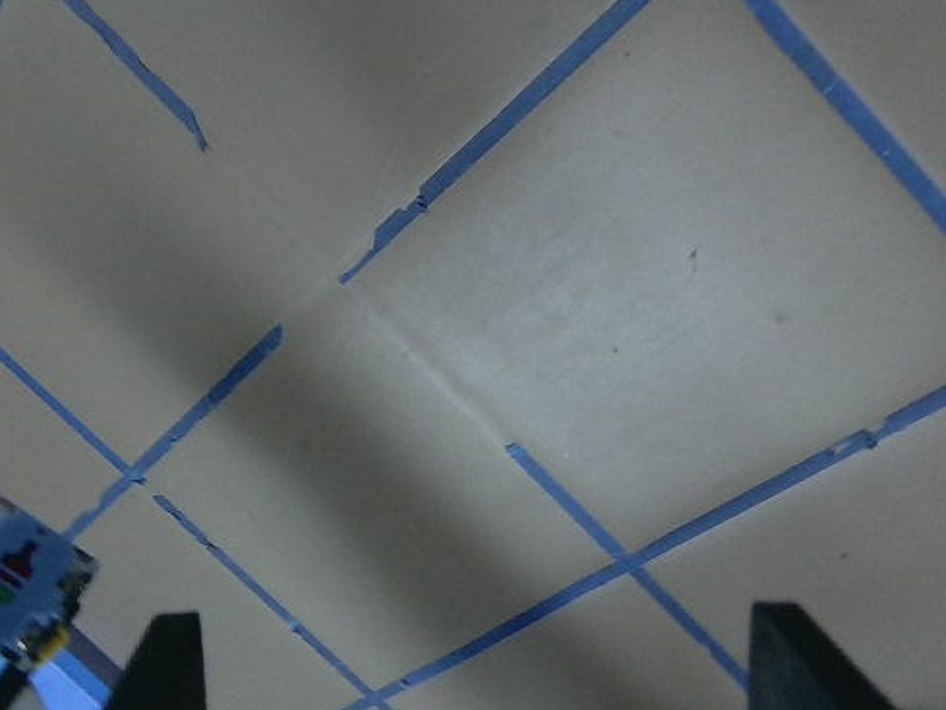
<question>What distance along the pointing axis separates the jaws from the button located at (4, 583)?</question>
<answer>About 7.4 cm</answer>
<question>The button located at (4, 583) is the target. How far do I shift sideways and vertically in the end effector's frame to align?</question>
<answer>11.8 cm left and 2.2 cm down</answer>
